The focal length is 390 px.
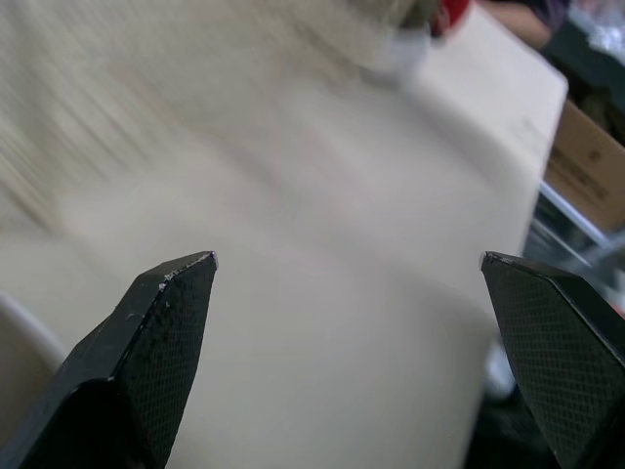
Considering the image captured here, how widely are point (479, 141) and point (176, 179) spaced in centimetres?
26.8

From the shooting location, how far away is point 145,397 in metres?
0.06

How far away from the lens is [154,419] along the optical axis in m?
0.07

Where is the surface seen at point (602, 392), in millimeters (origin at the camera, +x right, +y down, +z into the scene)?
(45, 25, 61)

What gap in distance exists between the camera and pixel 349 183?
229 mm

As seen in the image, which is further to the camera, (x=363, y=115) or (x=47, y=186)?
(x=363, y=115)

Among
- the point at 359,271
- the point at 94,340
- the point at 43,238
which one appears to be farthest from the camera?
the point at 359,271

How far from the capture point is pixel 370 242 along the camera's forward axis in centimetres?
21.0

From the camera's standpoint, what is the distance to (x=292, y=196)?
20.3cm

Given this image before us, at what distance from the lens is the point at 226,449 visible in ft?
0.37

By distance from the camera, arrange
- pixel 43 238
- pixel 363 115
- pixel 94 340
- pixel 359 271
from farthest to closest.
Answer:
1. pixel 363 115
2. pixel 359 271
3. pixel 43 238
4. pixel 94 340

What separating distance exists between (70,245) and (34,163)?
0.04 meters

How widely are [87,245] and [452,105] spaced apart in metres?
0.32

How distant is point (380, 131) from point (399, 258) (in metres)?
0.10

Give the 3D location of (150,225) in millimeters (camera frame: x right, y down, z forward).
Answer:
(-68, -4, 158)

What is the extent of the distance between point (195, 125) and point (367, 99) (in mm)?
142

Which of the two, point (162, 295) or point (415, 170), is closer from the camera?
point (162, 295)

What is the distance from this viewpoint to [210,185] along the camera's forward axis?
18.2 centimetres

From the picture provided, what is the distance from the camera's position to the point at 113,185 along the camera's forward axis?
0.16 metres

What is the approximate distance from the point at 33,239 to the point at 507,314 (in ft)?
0.49

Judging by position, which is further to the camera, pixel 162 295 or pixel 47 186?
pixel 47 186

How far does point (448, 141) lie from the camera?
312 millimetres

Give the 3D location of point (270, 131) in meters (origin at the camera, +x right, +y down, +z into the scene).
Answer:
(-0.026, -0.059, 0.221)
